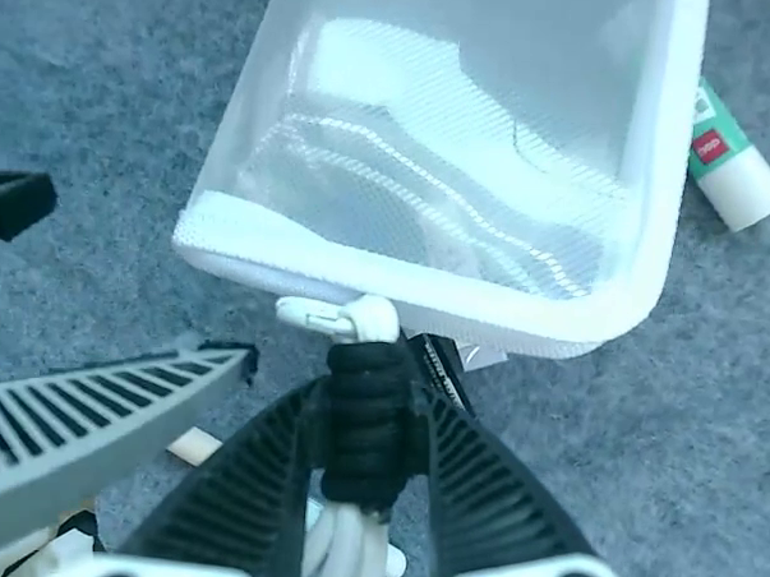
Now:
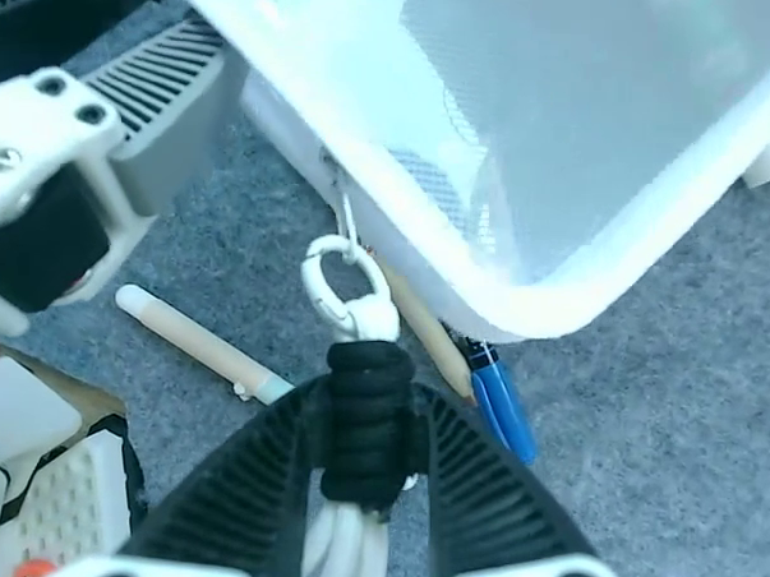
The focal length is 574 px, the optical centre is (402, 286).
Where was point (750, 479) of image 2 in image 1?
[767, 546]
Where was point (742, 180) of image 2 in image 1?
[723, 222]
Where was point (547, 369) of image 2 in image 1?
[536, 437]
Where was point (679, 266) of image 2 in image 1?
[668, 317]
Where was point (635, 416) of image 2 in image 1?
[635, 484]
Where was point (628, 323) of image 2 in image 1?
[619, 382]
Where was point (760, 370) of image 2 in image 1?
[766, 425]
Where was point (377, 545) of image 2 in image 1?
moved
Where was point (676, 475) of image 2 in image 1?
[686, 548]
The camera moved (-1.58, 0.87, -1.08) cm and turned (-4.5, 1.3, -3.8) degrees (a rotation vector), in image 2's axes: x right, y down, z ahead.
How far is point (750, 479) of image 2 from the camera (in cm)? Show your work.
Match in image 1: (767, 546)
Lens distortion: small
Without the rotation = (767, 546) rotated by (4.5, -1.3, 3.8) degrees = (722, 512)
Parallax in y = 512 - 479 = 33 px
Pixels from centre = 512 - 286 = 226 px
Depth = (focal length * move down - pixels from centre * move ahead) / parallax = (574 * 0.87 - 226 * (-1.08)) / 33 = (499.38 - (-244.08)) / 33 = 743.46 / 33 = 22.5 cm
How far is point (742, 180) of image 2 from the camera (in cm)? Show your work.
Match in image 1: (723, 222)
Lens distortion: small
Without the rotation = (723, 222) rotated by (4.5, -1.3, 3.8) degrees = (714, 198)
Parallax in x = 714 - 742 = -28 px
Pixels from centre = 714 - 402 = 312 px
Depth = (focal length * move right - pixels from centre * move ahead) / parallax = (574 * (-1.58) - 312 * (-1.08)) / (-28) = (-906.92 - (-336.96)) / (-28) = -569.96 / (-28) = 20.4 cm
